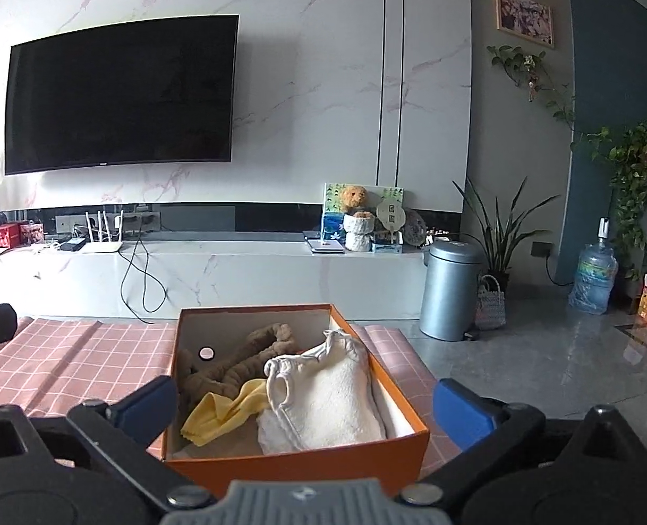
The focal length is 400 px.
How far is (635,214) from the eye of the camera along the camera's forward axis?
1.947 m

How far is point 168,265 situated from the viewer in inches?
62.91

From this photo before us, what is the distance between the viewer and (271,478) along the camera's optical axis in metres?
0.256

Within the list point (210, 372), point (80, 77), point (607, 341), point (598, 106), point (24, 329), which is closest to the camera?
point (210, 372)

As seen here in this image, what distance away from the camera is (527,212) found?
199.6 cm

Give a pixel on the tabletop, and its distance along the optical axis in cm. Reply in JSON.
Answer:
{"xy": [64, 369], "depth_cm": 51.0}

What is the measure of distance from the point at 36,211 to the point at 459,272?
206.7 centimetres

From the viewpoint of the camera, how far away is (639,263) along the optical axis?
77.94 inches

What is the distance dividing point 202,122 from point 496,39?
5.312 ft

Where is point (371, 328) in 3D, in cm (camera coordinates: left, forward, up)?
(-9.3, 75.4, -12.7)

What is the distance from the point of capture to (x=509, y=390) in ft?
4.102

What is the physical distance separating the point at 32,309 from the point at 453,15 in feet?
8.464

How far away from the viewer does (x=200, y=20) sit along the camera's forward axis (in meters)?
1.466

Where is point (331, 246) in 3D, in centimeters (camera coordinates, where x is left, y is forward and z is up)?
(-3.5, 183.1, 7.6)

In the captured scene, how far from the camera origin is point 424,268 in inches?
70.23

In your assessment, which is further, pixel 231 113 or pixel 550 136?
pixel 550 136

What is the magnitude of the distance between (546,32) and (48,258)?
2931mm

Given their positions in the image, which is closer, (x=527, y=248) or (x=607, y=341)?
(x=607, y=341)
